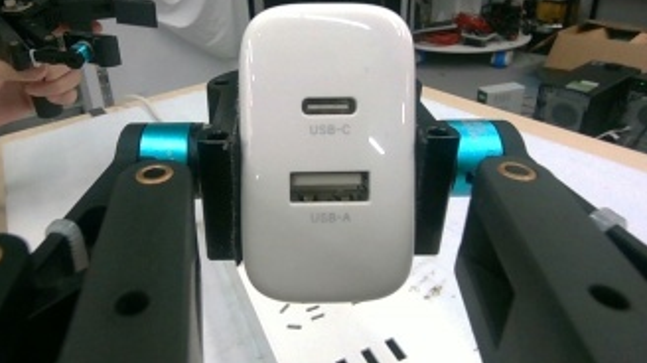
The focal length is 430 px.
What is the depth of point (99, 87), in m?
1.771
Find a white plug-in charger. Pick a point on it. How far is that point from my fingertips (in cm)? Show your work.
Where the fingertips would meet: at (310, 160), depth ~ 11.2 cm
White plug-in charger: at (326, 64), depth ~ 8.8 cm
Ahead = object depth - fingertip depth = 8.8 - 11.2 = -2.4 cm
Right of the fingertips ~ 0.1 cm
Down from the fingertips ~ -2.1 cm
Total distance = sqrt(ahead**2 + right**2 + down**2) = sqrt((-2.4)**2 + 0.1**2 + (-2.1)**2) = 3.2 cm
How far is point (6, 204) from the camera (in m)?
0.410
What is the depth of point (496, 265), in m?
0.074
